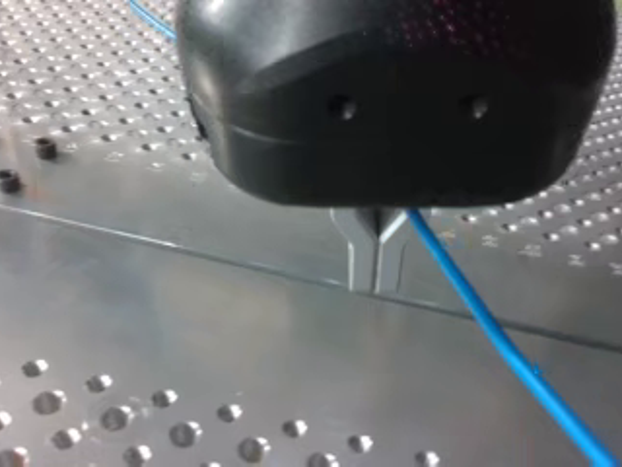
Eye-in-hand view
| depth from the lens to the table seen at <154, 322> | 20.3 centimetres |
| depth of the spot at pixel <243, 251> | 24.1 centimetres |
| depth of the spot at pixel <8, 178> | 24.9 centimetres |
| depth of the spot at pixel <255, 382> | 18.8 centimetres |
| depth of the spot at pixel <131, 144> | 29.4 centimetres |
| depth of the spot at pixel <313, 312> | 21.8 centimetres |
